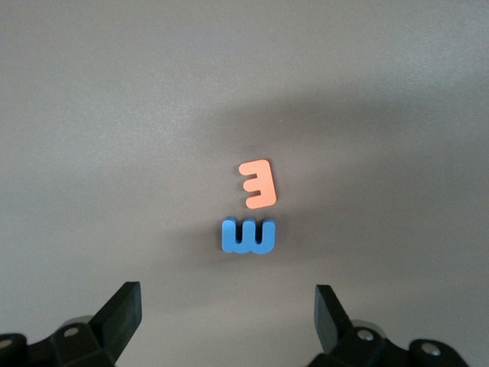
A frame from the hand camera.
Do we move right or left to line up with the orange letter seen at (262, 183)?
right
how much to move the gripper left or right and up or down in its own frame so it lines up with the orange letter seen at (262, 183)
0.8 in to the right, 2.4 in up
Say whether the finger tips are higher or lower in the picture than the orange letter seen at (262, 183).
lower
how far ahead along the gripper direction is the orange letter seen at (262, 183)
1.5 in
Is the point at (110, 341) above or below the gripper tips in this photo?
below
